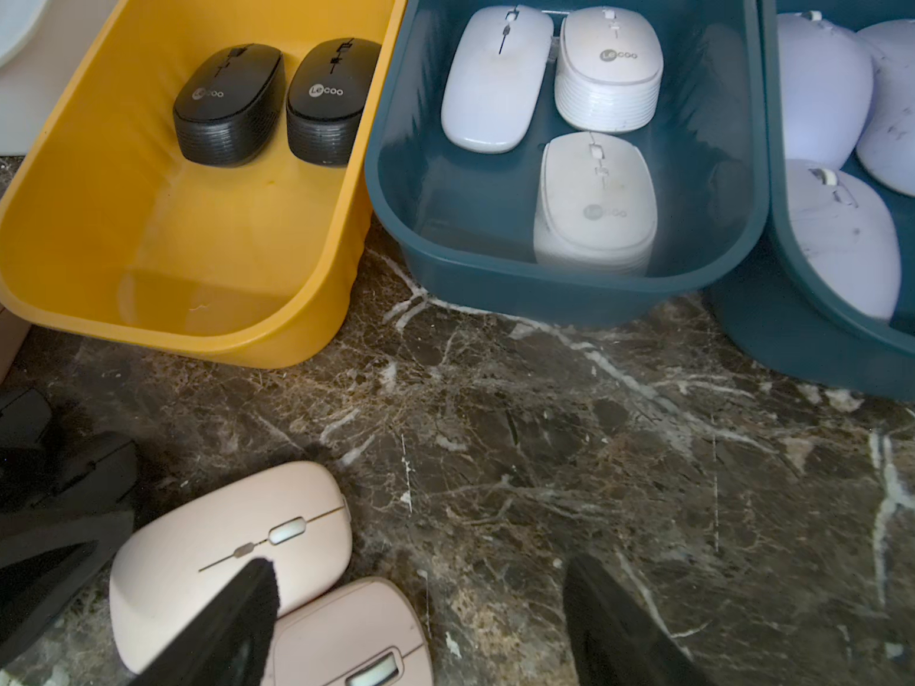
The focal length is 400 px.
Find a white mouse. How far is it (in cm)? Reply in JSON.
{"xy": [499, 65], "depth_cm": 23.8}
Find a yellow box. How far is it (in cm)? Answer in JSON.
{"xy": [148, 249], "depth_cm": 24.5}
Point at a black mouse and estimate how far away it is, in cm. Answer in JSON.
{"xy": [334, 75], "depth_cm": 23.8}
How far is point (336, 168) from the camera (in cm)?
25.2
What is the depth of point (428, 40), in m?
0.220
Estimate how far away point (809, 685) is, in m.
0.159
